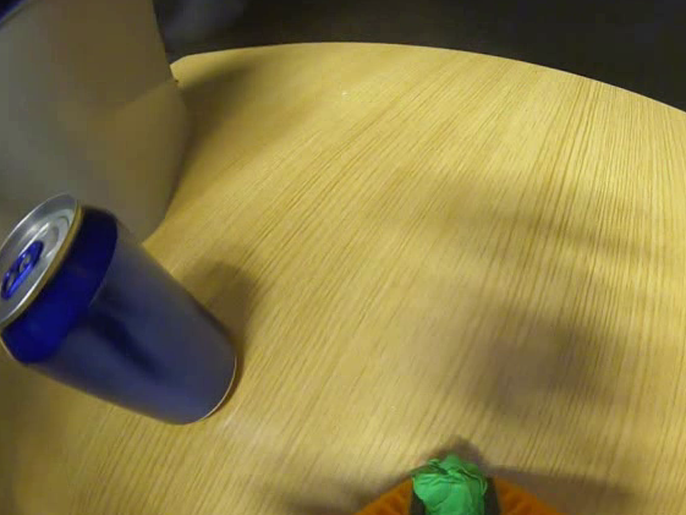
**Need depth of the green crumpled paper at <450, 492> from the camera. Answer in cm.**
The depth is 11.5 cm.

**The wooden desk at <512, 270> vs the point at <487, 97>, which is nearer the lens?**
The wooden desk at <512, 270>, it seems.

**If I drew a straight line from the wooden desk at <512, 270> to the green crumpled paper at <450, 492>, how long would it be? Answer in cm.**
Around 13.8 cm, point to point.

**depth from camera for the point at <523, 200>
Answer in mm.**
That's 232 mm.

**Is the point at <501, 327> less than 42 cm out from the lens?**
yes

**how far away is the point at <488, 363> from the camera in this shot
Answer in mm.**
I'd estimate 173 mm.

